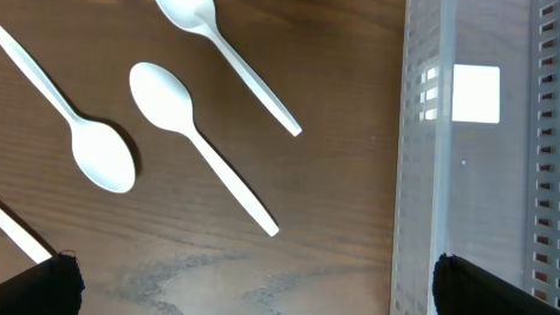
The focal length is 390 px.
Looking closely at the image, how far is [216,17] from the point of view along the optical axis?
0.29m

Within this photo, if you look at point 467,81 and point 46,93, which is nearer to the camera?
point 46,93

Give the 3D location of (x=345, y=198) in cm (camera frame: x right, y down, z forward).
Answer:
(5.0, 3.2, 30.3)

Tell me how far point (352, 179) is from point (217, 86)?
0.13m

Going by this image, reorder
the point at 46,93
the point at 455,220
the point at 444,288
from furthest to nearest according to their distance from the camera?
the point at 455,220 → the point at 46,93 → the point at 444,288

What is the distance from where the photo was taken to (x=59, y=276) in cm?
8.4

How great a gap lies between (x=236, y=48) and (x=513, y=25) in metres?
0.22

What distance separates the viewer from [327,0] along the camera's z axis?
0.30m

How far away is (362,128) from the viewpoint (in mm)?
305

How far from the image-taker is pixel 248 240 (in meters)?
0.29

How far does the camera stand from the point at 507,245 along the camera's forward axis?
1.028ft

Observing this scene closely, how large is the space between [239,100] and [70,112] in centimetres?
13.0

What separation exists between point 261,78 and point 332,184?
0.10 metres

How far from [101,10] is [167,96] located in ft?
0.28

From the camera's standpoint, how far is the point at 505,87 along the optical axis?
1.034 feet

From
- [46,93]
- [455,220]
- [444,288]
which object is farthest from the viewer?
[455,220]

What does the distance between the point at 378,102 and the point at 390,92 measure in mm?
12

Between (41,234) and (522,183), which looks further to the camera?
(522,183)

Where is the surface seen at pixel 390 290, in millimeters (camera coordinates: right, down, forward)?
(84, 103, 306)

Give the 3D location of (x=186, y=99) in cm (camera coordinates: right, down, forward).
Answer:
(-7.3, -4.5, 28.9)

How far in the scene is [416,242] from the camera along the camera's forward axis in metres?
0.26

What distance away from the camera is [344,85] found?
0.30 metres

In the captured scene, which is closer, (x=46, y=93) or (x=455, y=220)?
(x=46, y=93)
